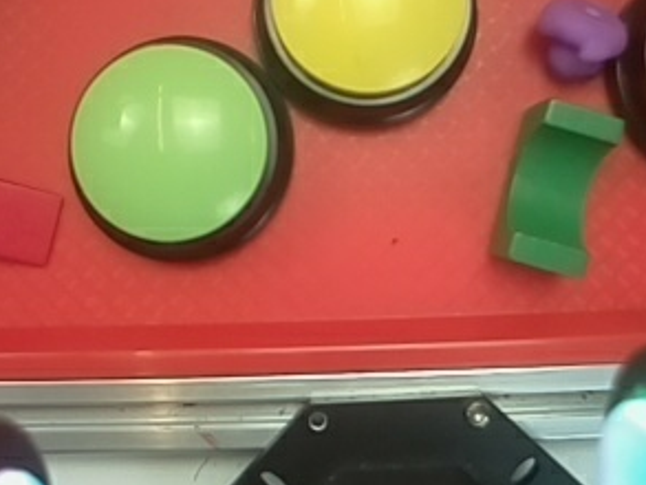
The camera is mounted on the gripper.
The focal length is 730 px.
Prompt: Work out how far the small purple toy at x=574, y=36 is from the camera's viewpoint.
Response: 26.2 centimeters

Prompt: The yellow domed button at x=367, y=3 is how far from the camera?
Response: 25.4 centimeters

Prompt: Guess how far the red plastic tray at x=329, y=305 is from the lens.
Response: 29.2 centimeters

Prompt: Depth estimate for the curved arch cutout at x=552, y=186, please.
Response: 27.6 centimeters

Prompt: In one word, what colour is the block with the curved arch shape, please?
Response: Green

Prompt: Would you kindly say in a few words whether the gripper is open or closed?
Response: It is open

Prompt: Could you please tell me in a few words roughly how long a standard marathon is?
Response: About 42 kilometres

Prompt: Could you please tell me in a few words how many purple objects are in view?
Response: One purple object

